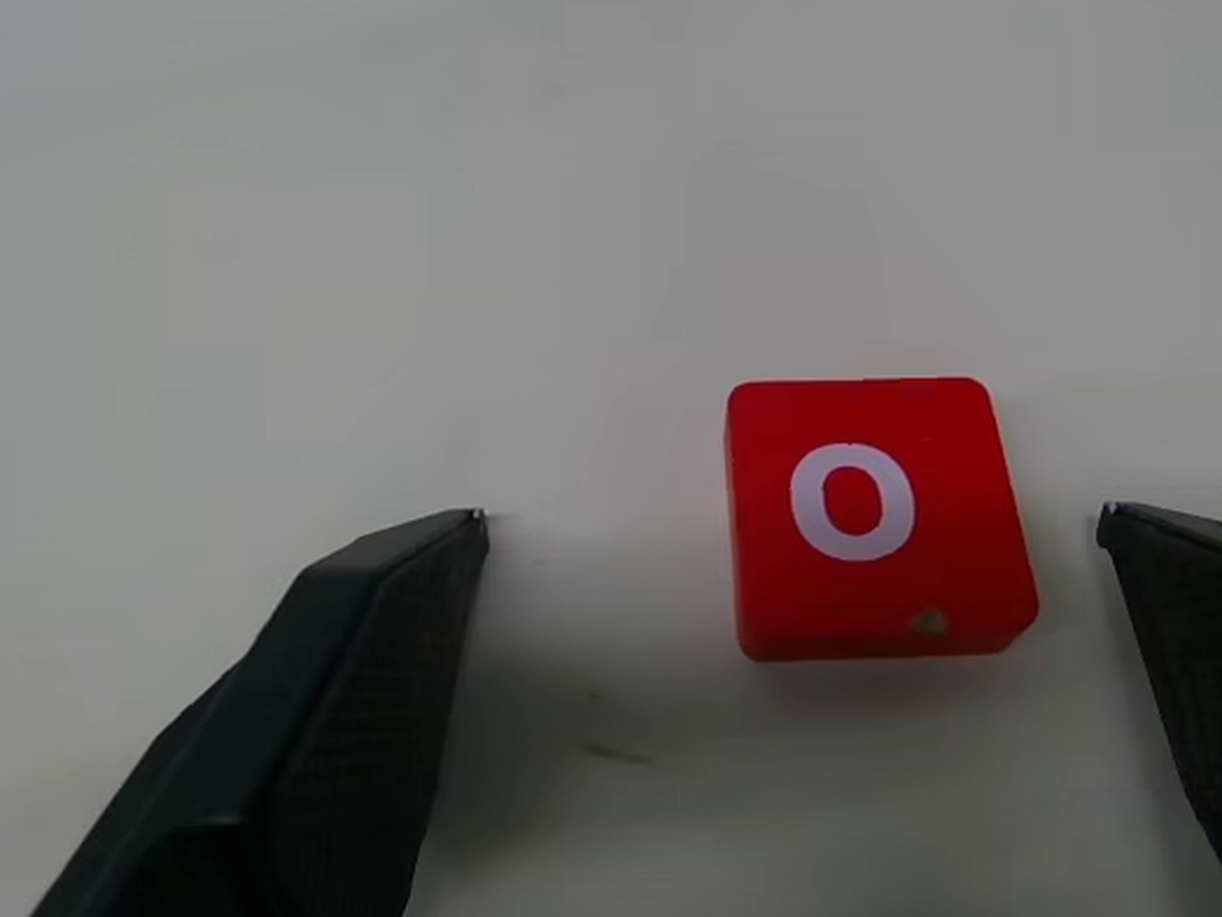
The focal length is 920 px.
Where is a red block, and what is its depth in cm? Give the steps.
Position in the image: (878, 533)
Opposite edges: (733, 523), (1015, 512)
Span in pixels = √((1015 − 733)² + (523 − 512)²) = 282 px
Actual span ≈ 3.1 cm
Distance from the camera = focal length × actual span ÷ span in pixels = 920 × 3.1 ÷ 282 = 10.1 cm
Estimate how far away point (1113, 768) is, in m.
0.10
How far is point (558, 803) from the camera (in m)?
0.10
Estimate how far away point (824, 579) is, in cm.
9.6
